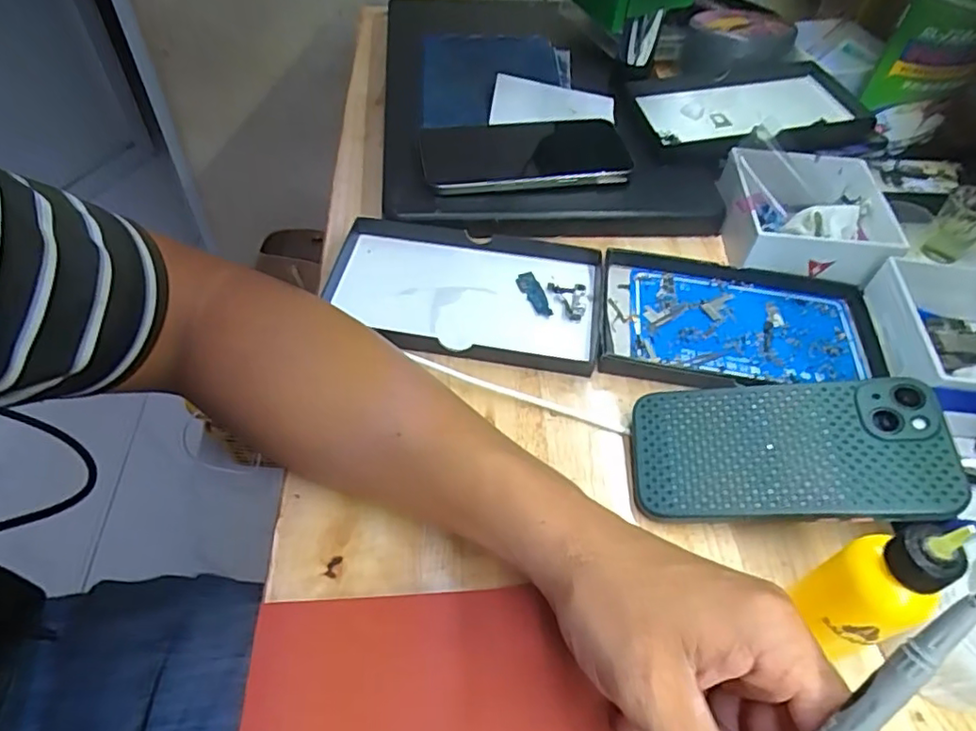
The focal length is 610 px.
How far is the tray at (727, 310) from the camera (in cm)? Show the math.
Endpoints: (603, 310), (881, 349)
Real size: about 18.2 cm
Apparent size = sqrt((881 - 603)^2 + (349 - 310)^2) = 281 px
Depth = focal length * real size / apparent size = 610 * 18.2 / 281 = 39.5 cm
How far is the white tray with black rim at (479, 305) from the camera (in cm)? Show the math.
Endpoints: (329, 274), (601, 314)
Real size: about 18.4 cm
Apparent size = sqrt((601 - 329)^2 + (314 - 274)^2) = 275 px
Depth = focal length * real size / apparent size = 610 * 18.4 / 275 = 40.8 cm
